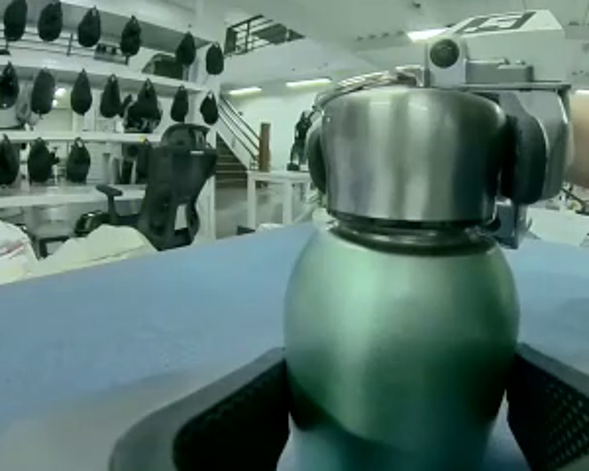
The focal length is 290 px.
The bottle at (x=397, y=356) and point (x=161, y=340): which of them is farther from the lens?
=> point (x=161, y=340)
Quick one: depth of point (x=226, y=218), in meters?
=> around 3.737 m
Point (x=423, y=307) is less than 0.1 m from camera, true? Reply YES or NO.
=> YES
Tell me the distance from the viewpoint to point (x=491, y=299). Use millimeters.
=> around 69 mm
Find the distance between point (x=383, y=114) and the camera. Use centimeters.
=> around 7.6 cm
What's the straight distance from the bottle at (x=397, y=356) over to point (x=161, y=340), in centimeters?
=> around 18.8 cm
